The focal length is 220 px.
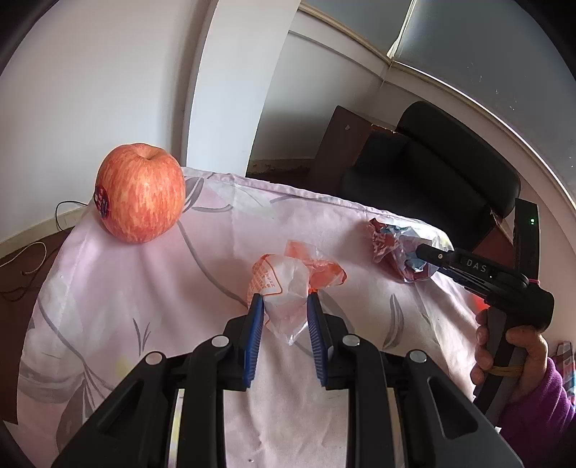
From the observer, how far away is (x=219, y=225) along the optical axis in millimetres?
201

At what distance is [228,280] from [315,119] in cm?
131.1

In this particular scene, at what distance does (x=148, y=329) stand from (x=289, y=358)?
98 millimetres

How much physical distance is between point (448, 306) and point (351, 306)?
0.153 m

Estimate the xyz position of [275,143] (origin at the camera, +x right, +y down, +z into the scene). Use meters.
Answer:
(-0.063, -0.576, 1.181)

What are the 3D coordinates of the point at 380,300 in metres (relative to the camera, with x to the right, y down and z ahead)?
(0.093, 0.056, 0.201)

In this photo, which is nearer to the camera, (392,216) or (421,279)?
(421,279)

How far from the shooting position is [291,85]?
924 millimetres

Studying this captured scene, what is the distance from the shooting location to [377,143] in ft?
2.548

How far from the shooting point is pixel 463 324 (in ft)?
0.667

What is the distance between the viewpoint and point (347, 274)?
0.211 metres

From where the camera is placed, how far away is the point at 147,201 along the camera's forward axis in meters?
0.132

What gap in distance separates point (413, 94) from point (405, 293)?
4.924 feet

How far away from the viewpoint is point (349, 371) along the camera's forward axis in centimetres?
6.7

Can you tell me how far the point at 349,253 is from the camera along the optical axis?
9.12 inches

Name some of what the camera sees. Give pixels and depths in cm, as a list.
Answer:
- orange-and-white crumpled wrapper (284, 281): 13.6 cm
- desk (151, 288): 13.9 cm
- red apple (140, 194): 12.6 cm

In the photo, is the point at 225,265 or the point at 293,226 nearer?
the point at 225,265

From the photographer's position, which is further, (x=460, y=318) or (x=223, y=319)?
(x=460, y=318)
